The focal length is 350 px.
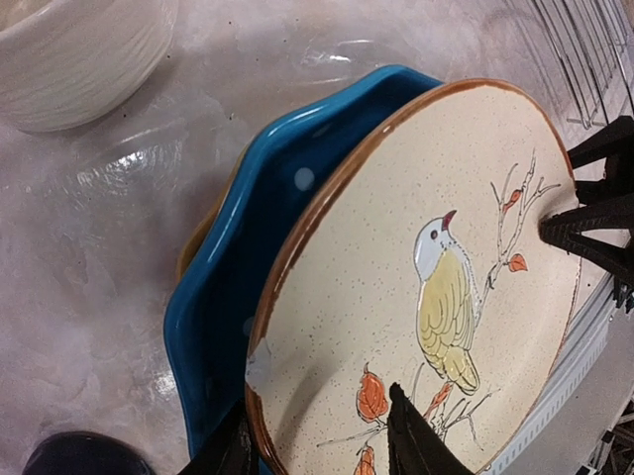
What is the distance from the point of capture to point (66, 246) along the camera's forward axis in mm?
125

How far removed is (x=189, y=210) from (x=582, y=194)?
22.6 cm

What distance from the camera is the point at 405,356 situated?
0.406 ft

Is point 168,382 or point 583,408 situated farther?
point 583,408

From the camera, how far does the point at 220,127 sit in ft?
0.478

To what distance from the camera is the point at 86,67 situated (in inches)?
3.08

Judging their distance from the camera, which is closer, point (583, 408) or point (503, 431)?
point (503, 431)

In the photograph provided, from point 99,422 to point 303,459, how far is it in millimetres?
115

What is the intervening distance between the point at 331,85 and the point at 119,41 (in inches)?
4.20

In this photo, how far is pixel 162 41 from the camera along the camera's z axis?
0.119 metres

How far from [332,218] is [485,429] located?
0.160 meters

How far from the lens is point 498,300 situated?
0.504 feet

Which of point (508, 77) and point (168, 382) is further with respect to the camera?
point (508, 77)

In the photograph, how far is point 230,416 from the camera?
0.080 meters

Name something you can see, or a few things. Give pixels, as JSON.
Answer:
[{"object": "blue plate", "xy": [228, 257]}, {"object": "clear glass", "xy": [129, 168]}]

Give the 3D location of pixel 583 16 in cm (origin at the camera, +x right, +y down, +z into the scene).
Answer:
(31.7, -26.5, 27.1)

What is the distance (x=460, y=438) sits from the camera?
5.96 inches

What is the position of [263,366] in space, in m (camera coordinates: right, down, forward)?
(-0.013, 0.031, 0.079)
